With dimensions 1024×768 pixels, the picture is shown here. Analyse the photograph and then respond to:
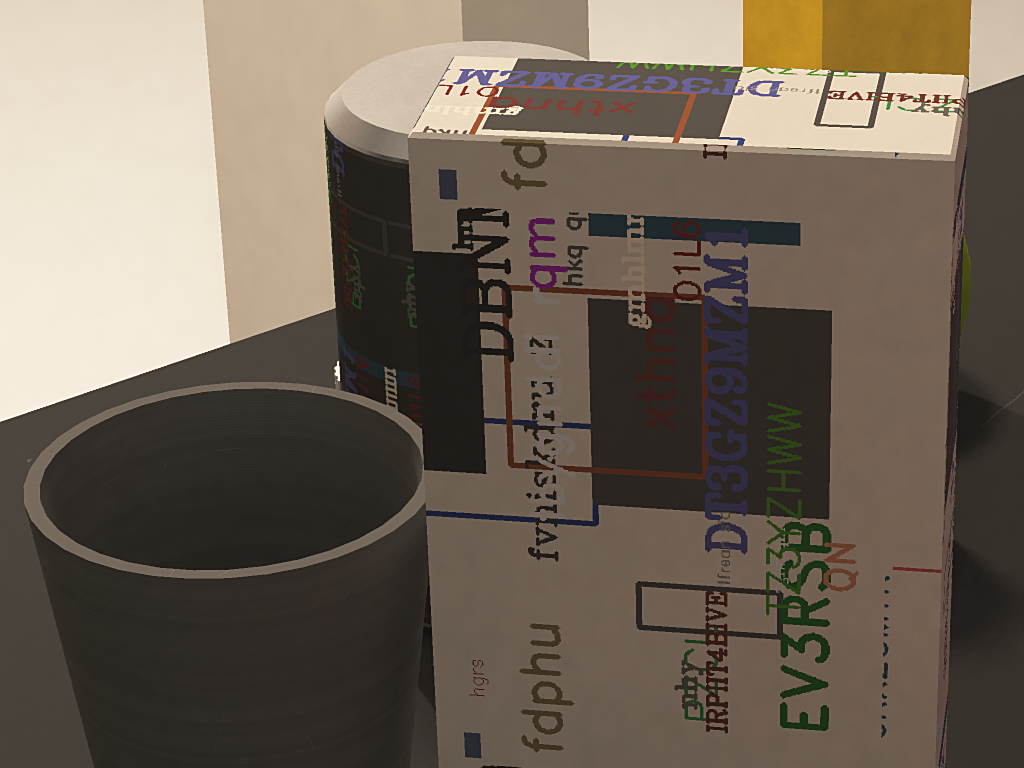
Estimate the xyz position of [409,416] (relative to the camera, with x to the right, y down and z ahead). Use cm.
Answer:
(-2.2, 0.7, 70.1)

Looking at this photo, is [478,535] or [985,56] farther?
[985,56]

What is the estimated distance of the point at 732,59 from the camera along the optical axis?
3393mm

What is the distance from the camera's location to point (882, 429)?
1.789 ft

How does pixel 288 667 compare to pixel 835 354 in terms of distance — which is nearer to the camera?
pixel 835 354

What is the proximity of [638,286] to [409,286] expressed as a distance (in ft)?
0.494

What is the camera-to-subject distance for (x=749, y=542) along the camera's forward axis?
560mm

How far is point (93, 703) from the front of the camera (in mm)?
603

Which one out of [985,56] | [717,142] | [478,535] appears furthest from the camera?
[985,56]

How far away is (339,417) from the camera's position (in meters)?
0.633

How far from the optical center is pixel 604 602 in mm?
571

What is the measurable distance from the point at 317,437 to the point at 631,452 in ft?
0.329

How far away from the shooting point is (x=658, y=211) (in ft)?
1.755

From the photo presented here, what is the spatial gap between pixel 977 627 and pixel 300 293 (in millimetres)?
1945

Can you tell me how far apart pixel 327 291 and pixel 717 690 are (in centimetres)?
204.6

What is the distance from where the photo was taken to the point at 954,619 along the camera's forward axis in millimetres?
727

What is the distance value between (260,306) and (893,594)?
2.168 metres

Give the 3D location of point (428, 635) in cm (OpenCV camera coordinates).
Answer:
(-1.9, 5.7, 72.8)

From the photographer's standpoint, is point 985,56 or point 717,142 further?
point 985,56

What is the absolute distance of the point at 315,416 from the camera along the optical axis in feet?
2.087

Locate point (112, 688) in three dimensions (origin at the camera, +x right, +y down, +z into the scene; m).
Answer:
(-0.074, 0.056, 0.594)

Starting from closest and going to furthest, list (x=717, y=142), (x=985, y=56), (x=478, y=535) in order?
(x=717, y=142), (x=478, y=535), (x=985, y=56)

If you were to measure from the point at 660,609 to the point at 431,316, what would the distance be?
0.222 feet
